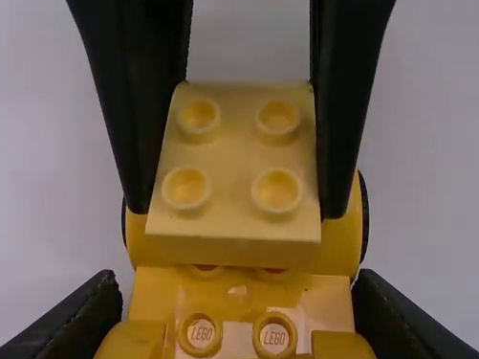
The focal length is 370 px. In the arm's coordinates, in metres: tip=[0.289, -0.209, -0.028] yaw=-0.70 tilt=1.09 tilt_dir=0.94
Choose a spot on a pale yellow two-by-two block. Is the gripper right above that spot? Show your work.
Pale yellow two-by-two block: at (232, 148)
Where the gripper would land: (231, 292)
Offset right in the image ≈ 0.005 m
Offset up in the image ≈ 0.019 m
Image right, in the arm's axes = (cos(yaw), sin(yaw)) = (cos(-0.70), sin(-0.70)) = (0.765, -0.644)
Image up, in the arm's axes = (-sin(yaw), cos(yaw)) = (0.644, 0.765)
Move = offset right × image right + offset up × image up = 0.005 × (0.765, -0.644) + 0.019 × (0.644, 0.765) = (0.016, 0.011) m
Target = tip + move = (0.289, -0.209) + (0.016, 0.011) = (0.305, -0.198) m
Length of the move = √(0.016² + 0.011²) = 0.019 m
Lined up (within 0.02 m)? 0.019 < 0.02, so yes
